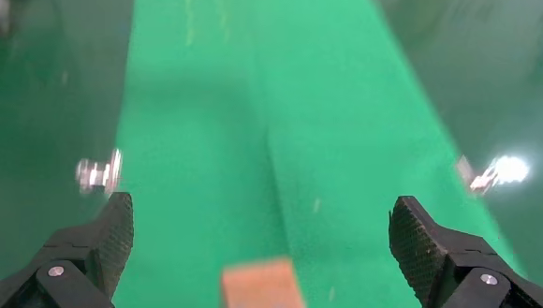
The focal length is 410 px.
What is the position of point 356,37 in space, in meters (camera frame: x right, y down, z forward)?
(0.175, -0.242, 0.891)

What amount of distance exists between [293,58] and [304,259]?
438mm

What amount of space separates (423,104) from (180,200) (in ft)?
1.546

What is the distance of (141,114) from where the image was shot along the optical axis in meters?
0.702

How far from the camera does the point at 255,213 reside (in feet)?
1.928

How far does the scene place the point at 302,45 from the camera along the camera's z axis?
865 millimetres

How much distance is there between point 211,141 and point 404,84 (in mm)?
388

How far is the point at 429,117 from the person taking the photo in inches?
29.40

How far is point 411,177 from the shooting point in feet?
2.146

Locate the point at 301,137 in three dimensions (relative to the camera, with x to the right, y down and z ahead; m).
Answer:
(0.049, -0.027, 0.695)

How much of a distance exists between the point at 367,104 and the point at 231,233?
1.181 ft

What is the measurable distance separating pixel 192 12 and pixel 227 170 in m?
0.460

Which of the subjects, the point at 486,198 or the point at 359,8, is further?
the point at 359,8

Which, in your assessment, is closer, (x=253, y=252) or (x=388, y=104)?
(x=253, y=252)

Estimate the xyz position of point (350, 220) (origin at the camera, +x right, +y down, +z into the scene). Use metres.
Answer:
(0.113, 0.096, 0.593)

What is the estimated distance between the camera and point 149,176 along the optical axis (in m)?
0.617

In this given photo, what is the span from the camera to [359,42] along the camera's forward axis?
0.882 meters

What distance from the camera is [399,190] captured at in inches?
25.03

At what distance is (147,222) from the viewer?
56.5 cm

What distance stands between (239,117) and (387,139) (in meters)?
0.252
